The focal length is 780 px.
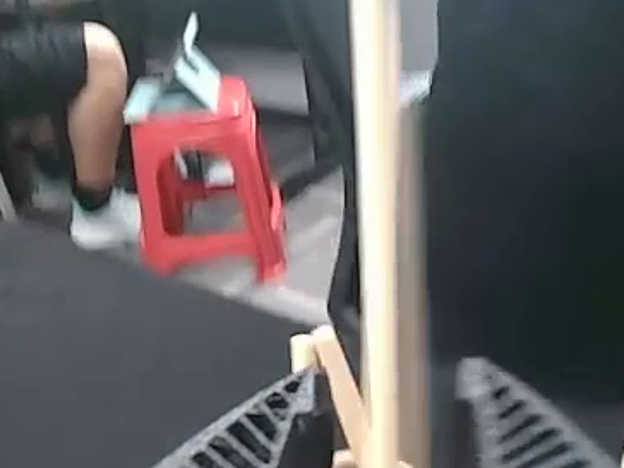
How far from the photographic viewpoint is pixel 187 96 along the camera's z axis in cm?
124.9

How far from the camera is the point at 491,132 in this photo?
61.7cm

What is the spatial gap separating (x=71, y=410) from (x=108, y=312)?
8.1 centimetres

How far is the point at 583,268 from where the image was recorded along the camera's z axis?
0.636 meters

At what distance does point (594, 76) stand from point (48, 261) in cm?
39.7

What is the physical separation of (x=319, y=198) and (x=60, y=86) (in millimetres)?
517

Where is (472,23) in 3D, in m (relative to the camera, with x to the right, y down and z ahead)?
(0.119, -0.157, 0.575)

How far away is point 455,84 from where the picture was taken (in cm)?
61.6

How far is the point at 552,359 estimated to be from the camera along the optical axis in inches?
27.08

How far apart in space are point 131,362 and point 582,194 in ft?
1.204

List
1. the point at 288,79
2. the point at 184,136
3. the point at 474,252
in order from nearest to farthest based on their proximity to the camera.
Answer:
1. the point at 474,252
2. the point at 184,136
3. the point at 288,79

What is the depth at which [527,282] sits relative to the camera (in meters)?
0.668

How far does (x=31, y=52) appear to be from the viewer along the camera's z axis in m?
1.320

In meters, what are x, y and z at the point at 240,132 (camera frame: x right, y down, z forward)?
(-0.108, -0.155, 1.213)

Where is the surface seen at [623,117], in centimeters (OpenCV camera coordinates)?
(22.4, -8.5, 54.7)

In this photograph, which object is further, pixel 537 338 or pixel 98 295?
pixel 537 338

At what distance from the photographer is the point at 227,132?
1.215m

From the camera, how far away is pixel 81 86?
4.472 feet

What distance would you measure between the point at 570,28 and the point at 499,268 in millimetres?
227

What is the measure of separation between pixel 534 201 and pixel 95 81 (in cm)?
94.2

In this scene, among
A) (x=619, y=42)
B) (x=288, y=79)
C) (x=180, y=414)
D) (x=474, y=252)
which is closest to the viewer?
(x=180, y=414)

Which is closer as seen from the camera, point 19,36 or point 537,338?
point 537,338
